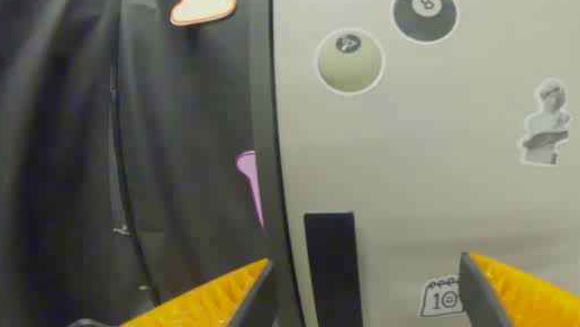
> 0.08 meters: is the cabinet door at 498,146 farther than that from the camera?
yes
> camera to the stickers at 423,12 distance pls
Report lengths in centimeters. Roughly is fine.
The stickers at 423,12 lies at roughly 20 centimeters from the camera.
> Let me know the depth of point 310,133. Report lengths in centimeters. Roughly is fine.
The range from the camera to point 310,133 is 23 centimeters.
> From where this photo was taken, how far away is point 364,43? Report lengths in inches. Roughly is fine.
From where the picture was taken, point 364,43 is about 8 inches away.
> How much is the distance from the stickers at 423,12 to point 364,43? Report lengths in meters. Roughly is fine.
The segment joining the stickers at 423,12 and point 364,43 has a length of 0.04 meters.
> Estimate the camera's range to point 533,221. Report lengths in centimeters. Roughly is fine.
Looking through the camera, point 533,221 is about 19 centimeters away.
